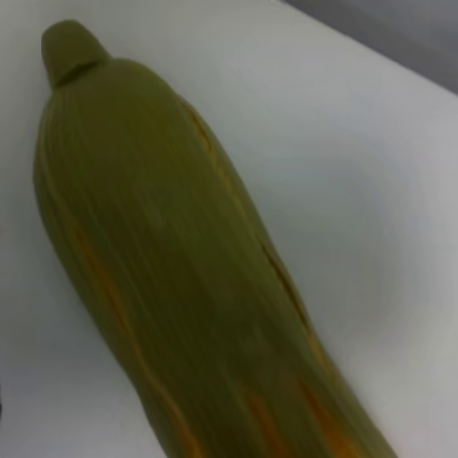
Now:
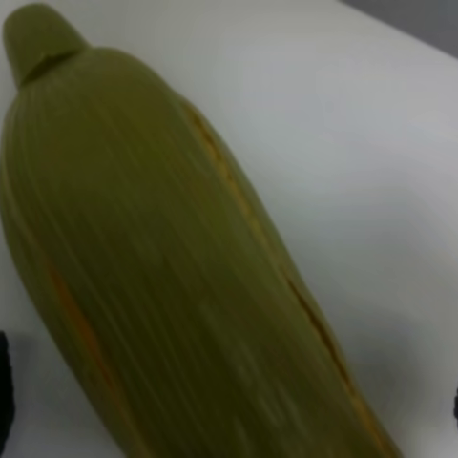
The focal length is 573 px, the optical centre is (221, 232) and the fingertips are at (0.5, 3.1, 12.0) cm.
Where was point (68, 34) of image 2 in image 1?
[94, 47]
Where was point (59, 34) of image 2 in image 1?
[87, 47]
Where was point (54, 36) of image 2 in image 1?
[84, 49]
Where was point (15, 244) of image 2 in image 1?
[49, 215]
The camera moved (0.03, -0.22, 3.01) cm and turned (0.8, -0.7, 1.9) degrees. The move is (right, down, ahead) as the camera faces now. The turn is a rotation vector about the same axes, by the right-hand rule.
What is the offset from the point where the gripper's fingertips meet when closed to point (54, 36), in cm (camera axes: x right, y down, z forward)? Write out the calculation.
Match in image 1: (84, 49)
Lens distortion: small
Without the rotation = (84, 49) rotated by (-0.8, 0.7, -1.9) degrees = (86, 63)
Disparity in x = 86 − 54 = 32 px
Pixels from centre = 86 − 221 = -135 px
Depth = (focal length × move right − pixels from centre × move ahead) / disparity = (573 × 0.03 − (-135) × 3.01) / 32 = (17.19 − (-406.35)) / 32 = 423.54 / 32 = 13.2 cm
Right of the camera = (x − centre x) × depth / focal length = (54 − 221) × 13.2 / 573 = -3.8 cm
Down from the camera = (y − centre y) × depth / focal length = (36 − 232) × 13.2 / 573 = -4.5 cm
From the fingertips = (right, down, depth) − fingertips = (-3.8, -4.5, 13.2) − (0.5, 3.1, 12.0) = (-4.3, -7.6, 1.2) cm
Would the fingertips close on that exact spot? no
